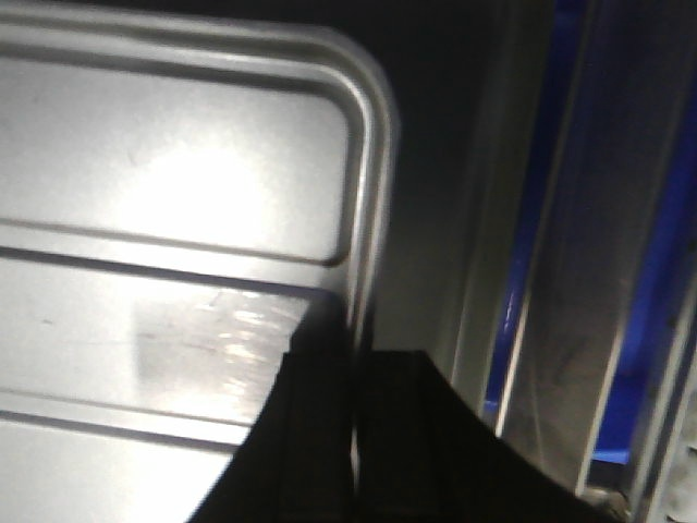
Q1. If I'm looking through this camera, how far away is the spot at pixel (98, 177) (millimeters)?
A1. 122 millimeters

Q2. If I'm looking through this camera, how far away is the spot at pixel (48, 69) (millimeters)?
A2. 114 millimeters

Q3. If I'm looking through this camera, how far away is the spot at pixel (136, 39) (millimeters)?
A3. 107 millimeters

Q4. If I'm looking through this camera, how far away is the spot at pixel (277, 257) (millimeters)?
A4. 124 millimeters

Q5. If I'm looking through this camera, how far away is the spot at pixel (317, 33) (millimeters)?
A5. 102 millimeters

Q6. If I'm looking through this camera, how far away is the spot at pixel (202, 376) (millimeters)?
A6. 134 millimeters

